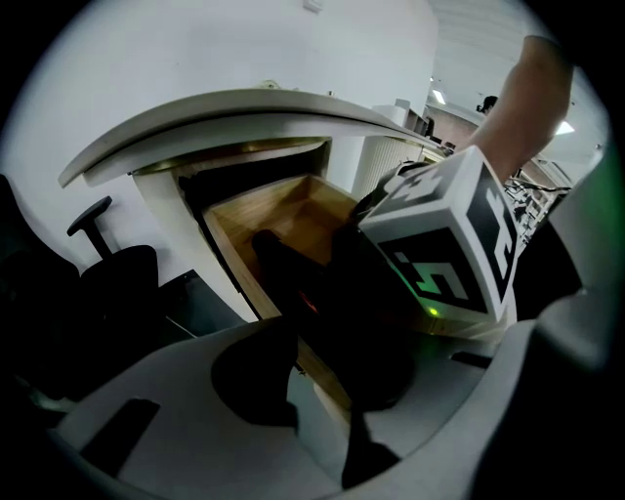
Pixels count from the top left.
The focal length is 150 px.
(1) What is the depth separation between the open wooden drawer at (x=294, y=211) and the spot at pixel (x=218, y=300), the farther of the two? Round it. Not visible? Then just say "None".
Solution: 0.57 meters, approximately.
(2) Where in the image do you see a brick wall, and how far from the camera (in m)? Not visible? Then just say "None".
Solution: None
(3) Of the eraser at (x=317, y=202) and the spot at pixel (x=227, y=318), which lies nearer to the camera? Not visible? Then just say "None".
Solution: None
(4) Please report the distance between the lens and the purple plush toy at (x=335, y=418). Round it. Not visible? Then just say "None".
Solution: None
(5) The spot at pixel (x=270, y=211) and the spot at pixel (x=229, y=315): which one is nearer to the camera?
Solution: Pretty sure it's the spot at pixel (x=270, y=211).
